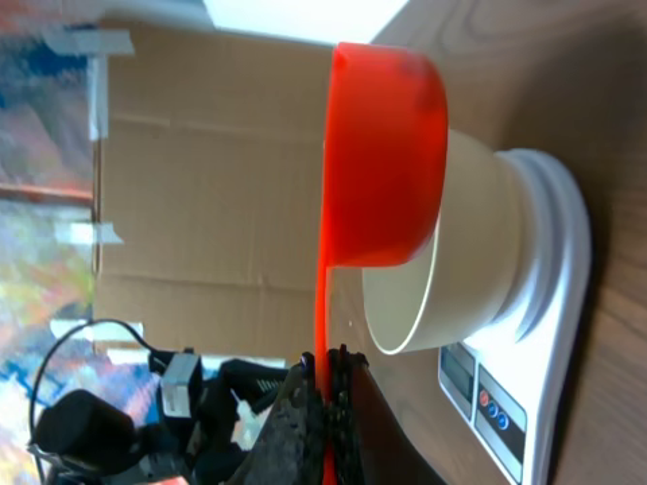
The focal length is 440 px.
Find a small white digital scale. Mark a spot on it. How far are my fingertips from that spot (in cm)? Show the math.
Where the fingertips would meet: at (315, 400), depth ≈ 9.5 cm
Small white digital scale: at (502, 369), depth ≈ 30.4 cm
Forward = object depth − fingertip depth = 30.4 − 9.5 = 20.9 cm
Right of the fingertips ≈ 13.0 cm
Down from the fingertips ≈ 5.6 cm
Straight-line distance = √(forward² + right² + down²) = √(20.9² + 13.0² + 5.6²) = 25.2 cm
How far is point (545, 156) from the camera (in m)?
0.287
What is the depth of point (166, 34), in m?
0.984
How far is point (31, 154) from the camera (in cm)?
102.6
